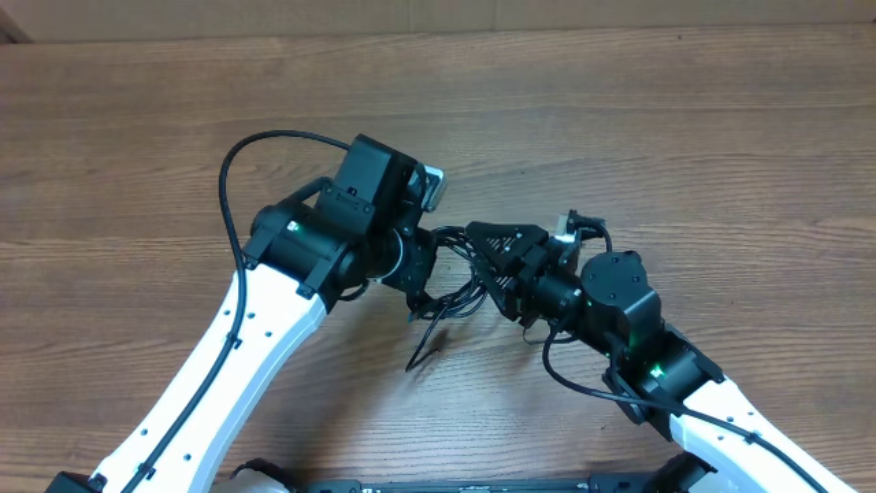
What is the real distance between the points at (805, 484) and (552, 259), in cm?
29.3
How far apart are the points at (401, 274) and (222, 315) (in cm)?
22.3
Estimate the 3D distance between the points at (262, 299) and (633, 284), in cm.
31.3
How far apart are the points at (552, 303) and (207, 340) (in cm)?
34.5
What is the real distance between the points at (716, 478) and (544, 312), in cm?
25.6
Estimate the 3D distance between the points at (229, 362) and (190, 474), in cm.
7.3
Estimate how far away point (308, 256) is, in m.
0.455
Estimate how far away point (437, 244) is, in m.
0.620
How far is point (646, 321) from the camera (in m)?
0.551
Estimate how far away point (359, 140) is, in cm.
51.2
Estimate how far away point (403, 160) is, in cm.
53.0
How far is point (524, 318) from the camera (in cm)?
68.2
